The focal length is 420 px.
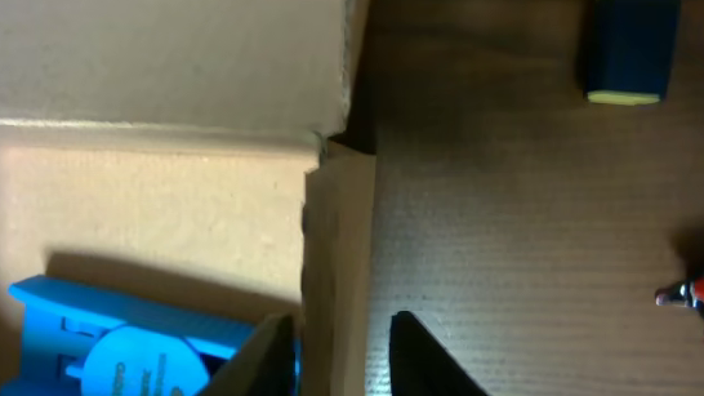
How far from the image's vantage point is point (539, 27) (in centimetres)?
15.5

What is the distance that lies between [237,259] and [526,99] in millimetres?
131

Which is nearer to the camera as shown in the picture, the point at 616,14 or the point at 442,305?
the point at 616,14

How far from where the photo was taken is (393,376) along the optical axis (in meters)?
0.092

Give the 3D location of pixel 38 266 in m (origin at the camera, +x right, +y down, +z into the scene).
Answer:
(-0.145, 0.032, 0.188)

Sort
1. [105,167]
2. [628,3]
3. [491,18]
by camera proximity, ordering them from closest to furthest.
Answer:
[628,3] → [491,18] → [105,167]

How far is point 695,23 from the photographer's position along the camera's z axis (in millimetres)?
148

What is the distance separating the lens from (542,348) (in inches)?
6.50

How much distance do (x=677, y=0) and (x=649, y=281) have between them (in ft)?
0.320

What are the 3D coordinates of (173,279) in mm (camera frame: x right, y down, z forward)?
(-78, 35, 180)

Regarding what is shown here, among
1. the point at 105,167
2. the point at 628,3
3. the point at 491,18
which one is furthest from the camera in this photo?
the point at 105,167

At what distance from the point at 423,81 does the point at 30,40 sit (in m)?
0.123

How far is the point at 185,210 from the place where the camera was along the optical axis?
0.177 metres

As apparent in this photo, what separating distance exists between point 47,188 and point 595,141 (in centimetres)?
23.0

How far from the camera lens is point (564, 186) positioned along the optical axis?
6.25 inches

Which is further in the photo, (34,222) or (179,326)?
(34,222)

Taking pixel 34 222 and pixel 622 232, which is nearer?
pixel 622 232

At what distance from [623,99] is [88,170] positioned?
8.44 inches

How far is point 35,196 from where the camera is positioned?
0.185 meters

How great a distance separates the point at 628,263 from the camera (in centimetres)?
15.8

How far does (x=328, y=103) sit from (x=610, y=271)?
0.147 metres

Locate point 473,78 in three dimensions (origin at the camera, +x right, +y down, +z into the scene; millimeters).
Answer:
(46, -46, 159)

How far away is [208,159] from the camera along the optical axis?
0.174 m
